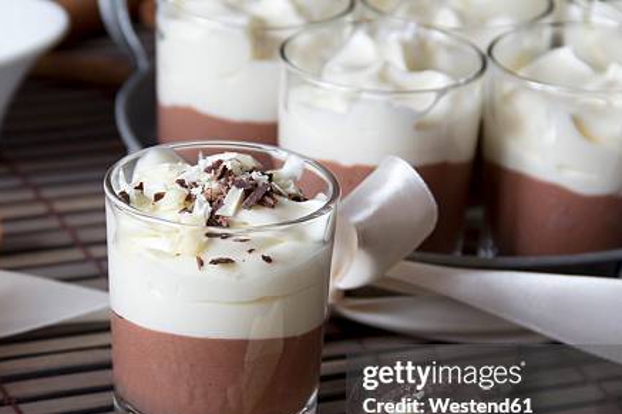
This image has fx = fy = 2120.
The physical length of the glass rim at (224, 145) comes to roughly 6.3 centimetres.
The glass rim at (224, 145) lies at roughly 60.3 centimetres from the camera.
